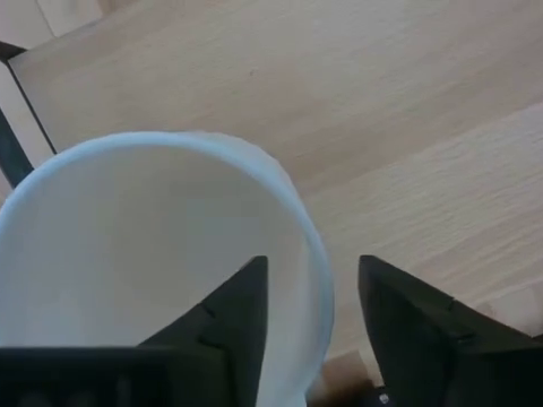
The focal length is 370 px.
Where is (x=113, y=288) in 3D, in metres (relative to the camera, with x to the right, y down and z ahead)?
(-0.050, 0.027, 0.117)

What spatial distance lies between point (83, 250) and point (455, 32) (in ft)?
0.57

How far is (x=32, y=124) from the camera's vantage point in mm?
158

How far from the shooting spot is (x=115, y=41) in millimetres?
162

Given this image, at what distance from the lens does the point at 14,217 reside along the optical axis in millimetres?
82

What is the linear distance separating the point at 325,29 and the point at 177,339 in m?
0.15

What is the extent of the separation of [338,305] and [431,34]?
13.7cm

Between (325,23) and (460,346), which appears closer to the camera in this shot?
(460,346)

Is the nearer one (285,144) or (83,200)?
(83,200)

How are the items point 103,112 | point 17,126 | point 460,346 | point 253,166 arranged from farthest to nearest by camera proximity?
point 103,112 → point 17,126 → point 253,166 → point 460,346

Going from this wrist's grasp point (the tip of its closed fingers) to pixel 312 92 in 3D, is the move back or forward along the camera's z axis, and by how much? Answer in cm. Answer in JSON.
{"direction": "forward", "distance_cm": 5.9}

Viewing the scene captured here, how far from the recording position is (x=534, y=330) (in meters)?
0.35

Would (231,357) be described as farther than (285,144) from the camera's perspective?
No

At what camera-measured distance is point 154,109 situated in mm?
168

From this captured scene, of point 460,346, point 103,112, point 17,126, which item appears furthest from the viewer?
point 103,112

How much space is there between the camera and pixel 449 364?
60 mm

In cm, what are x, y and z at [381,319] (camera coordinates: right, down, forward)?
(2.7, 2.8, 8.7)

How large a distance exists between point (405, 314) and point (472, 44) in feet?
0.47

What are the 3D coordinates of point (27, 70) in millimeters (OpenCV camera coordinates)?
(-109, -59, 165)

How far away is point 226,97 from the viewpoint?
168 millimetres

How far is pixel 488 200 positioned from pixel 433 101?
56mm

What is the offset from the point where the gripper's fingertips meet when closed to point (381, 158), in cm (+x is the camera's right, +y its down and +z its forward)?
(4.0, -4.0, 6.5)

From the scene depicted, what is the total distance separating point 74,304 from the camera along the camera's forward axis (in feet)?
0.34

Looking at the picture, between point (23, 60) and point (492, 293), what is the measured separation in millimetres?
252

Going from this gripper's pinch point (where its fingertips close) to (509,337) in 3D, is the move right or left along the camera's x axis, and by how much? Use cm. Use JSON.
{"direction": "right", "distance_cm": 2.7}

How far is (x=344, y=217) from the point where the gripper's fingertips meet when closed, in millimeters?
75

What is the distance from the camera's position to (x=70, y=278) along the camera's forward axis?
0.10 m
